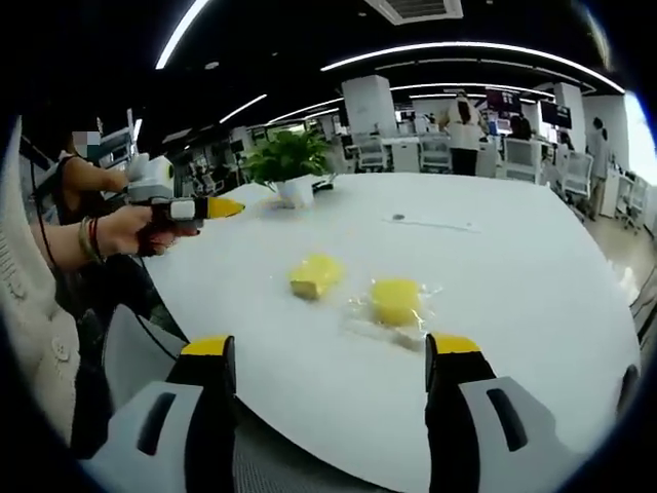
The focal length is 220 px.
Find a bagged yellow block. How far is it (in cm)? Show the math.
Position in the image: (318, 272)
Opposite edges: (294, 294), (333, 260)
Size in pixels = √((333 − 294)² + (294 − 260)²) = 52 px
Real size ≈ 10.1 cm
Depth = focal length × real size / size in pixels = 220 × 10.1 / 52 = 42.7 cm
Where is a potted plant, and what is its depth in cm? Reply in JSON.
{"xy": [293, 156], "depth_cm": 77.0}
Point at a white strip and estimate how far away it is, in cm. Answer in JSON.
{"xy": [350, 61], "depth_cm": 325.4}
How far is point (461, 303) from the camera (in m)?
0.302
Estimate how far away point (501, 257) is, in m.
0.363
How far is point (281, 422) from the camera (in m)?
0.195
